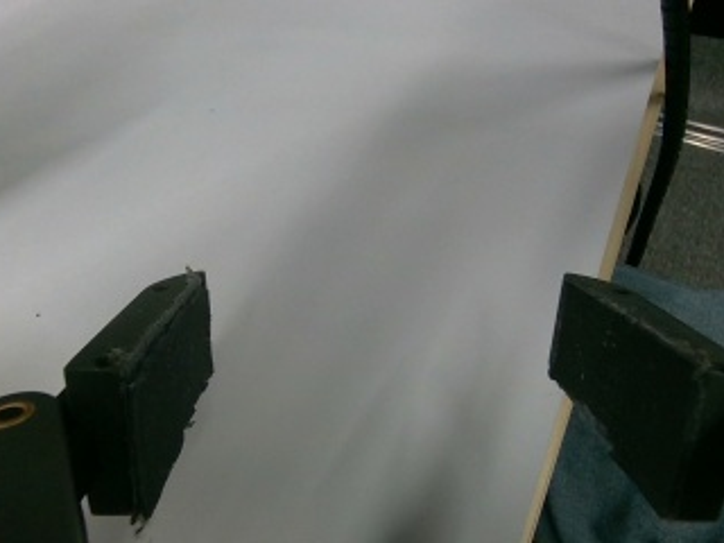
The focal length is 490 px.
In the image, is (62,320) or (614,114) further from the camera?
(614,114)

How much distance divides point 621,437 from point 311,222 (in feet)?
0.468

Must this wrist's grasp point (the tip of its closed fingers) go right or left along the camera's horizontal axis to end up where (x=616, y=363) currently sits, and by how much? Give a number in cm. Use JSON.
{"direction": "right", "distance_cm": 3.8}

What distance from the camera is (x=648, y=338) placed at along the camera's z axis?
78mm

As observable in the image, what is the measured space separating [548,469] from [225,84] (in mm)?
233

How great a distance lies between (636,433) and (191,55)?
286mm

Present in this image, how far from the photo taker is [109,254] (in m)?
0.193

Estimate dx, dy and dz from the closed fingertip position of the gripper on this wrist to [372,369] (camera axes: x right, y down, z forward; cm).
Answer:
(-0.1, 2.5, 5.0)

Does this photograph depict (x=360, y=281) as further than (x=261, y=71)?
No

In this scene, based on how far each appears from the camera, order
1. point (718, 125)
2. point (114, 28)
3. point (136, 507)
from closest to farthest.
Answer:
point (136, 507), point (114, 28), point (718, 125)

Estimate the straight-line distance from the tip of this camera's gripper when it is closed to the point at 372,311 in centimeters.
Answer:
6.3

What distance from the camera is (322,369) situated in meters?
0.164

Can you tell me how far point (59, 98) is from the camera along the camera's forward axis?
25.6 cm

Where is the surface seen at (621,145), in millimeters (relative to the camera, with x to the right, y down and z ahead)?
(116, -56, 224)

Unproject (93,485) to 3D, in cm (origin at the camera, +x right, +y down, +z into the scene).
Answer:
(-3.9, 3.1, 6.9)

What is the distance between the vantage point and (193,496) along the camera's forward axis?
14.0 cm

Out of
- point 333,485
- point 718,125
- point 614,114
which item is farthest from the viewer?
point 718,125

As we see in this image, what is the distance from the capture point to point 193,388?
8.9 cm

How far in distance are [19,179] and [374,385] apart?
19.1 centimetres

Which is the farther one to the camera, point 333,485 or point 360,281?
point 360,281

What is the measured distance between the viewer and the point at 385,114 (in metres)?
0.241

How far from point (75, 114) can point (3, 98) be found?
0.050 m

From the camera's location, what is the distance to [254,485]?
0.142m

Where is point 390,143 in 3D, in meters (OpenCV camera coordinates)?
(0.013, -0.059, 0.229)

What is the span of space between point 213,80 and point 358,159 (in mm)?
102

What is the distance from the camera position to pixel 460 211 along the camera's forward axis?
204 mm

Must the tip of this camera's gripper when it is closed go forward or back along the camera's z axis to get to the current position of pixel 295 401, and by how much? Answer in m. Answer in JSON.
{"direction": "forward", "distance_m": 0.043}
